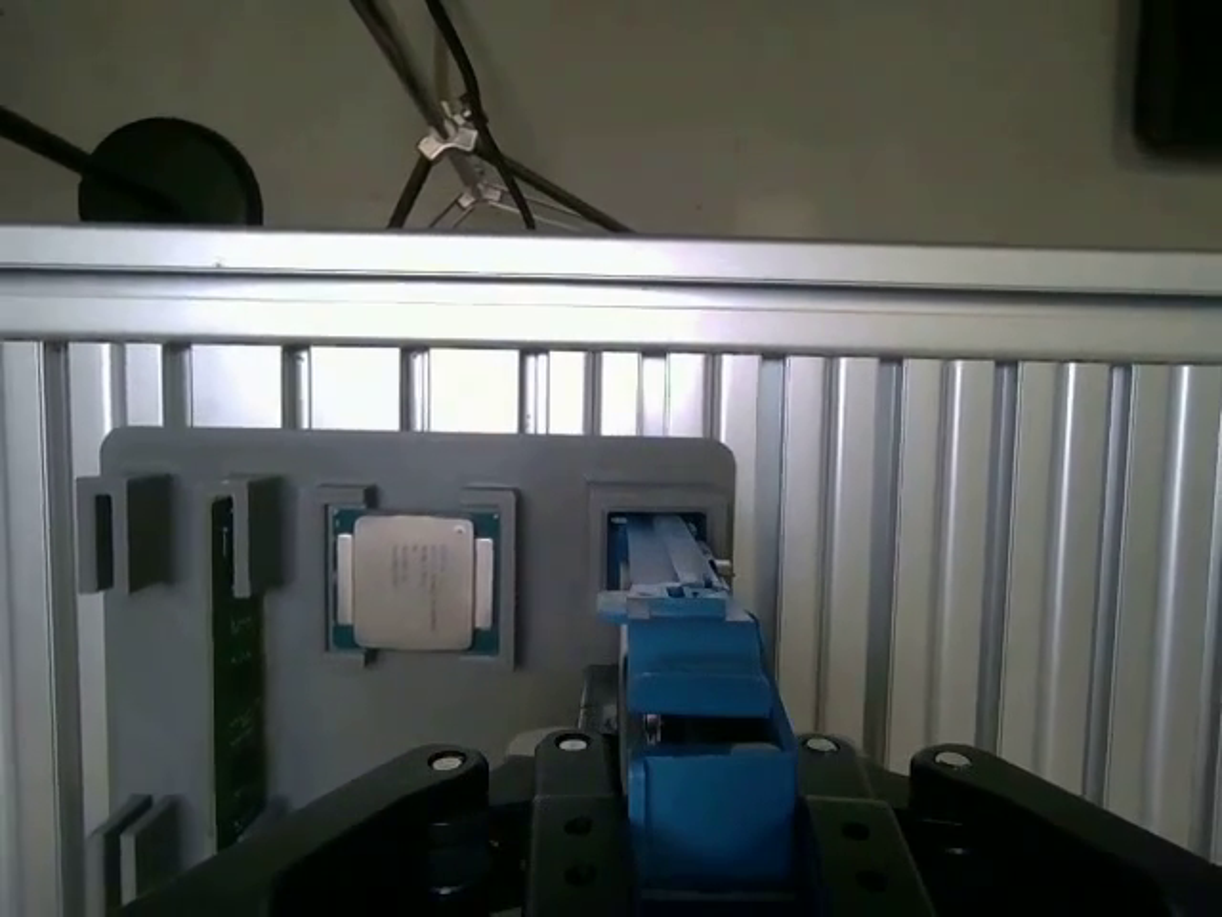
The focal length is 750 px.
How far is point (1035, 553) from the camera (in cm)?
25.8
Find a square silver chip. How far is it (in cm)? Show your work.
Pixel: (413, 562)
Edges: (413, 516), (413, 648)
Apparent span = 648 - 516 = 132 px
Actual span ≈ 4.2 cm
Distance from the camera = focal length × actual span / apparent span = 750 × 4.2 / 132 = 23.9 cm
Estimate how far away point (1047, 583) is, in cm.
25.8
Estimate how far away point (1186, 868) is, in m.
0.077
